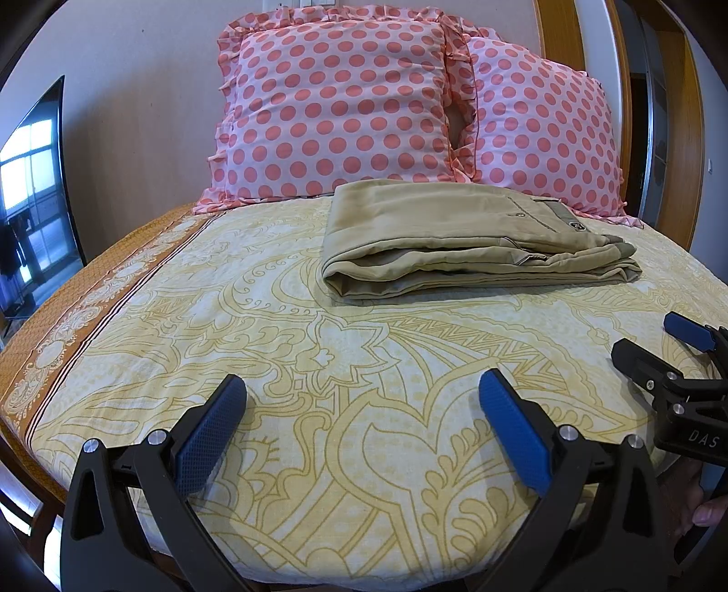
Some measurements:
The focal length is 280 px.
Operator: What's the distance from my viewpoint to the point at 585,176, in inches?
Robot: 14.8 inches
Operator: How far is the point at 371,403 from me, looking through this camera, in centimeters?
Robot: 10.8 centimeters
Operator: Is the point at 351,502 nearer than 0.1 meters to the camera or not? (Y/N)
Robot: Y
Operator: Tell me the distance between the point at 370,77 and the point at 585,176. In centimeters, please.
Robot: 44.0 centimeters
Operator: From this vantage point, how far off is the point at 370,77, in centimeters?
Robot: 37.5 centimeters
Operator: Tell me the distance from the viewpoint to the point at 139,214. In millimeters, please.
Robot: 559 millimeters
